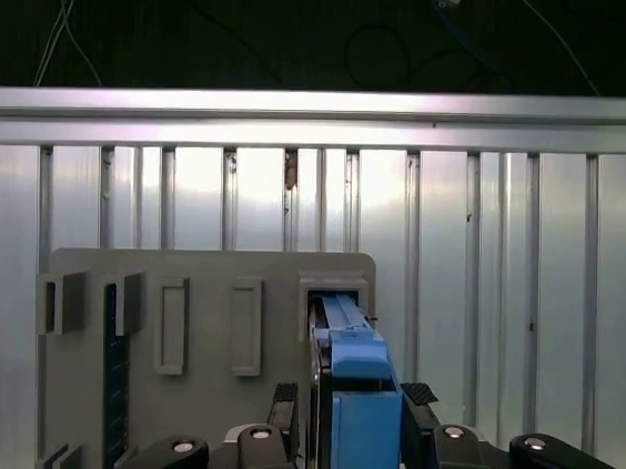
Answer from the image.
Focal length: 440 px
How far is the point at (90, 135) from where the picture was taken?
28.8 cm

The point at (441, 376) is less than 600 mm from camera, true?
yes

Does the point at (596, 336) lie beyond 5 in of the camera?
yes

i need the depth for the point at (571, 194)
28.5 cm

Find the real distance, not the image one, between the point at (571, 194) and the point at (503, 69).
97.6 cm

